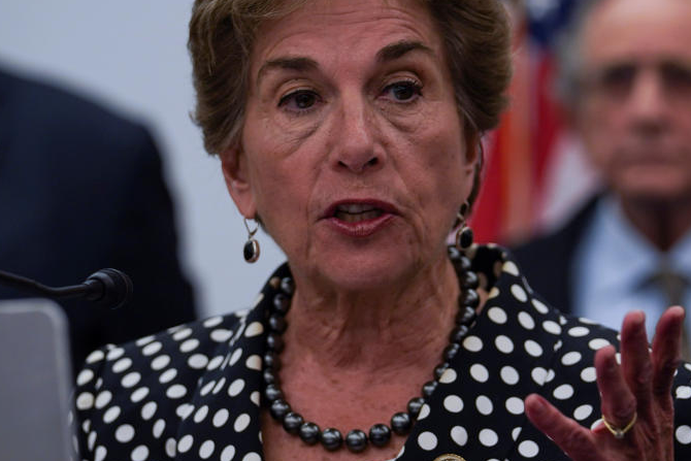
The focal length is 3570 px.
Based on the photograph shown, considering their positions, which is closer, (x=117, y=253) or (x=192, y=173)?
(x=117, y=253)

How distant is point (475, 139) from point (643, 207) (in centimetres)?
407

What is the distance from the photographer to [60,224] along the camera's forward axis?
23.9ft

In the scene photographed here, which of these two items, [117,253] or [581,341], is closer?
[581,341]

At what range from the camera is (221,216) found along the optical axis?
10724 mm

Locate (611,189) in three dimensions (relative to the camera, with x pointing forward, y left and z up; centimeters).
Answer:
(911, -68, 11)

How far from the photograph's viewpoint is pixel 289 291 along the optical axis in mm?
5164

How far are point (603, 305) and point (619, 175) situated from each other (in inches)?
16.8

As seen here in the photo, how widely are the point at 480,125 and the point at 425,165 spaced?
33cm

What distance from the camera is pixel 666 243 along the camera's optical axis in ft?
29.4

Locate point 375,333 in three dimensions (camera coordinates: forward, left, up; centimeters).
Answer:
(485, -4, -14)

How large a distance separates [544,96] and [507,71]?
5573 millimetres

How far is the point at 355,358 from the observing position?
4.87 m

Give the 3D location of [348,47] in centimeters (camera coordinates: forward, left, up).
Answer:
(460, 0, 23)

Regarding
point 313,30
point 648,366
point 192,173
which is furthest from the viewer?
point 192,173

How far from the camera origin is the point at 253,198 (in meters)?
4.96

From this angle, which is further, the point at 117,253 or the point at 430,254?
the point at 117,253

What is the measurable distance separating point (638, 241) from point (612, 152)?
264mm

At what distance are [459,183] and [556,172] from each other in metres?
5.76

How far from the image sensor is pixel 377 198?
4.54 meters

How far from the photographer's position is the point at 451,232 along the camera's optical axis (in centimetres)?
486

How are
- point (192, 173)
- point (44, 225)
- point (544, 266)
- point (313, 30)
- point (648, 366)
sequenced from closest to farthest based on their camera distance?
point (648, 366)
point (313, 30)
point (44, 225)
point (544, 266)
point (192, 173)

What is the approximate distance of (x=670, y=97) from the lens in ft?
30.1
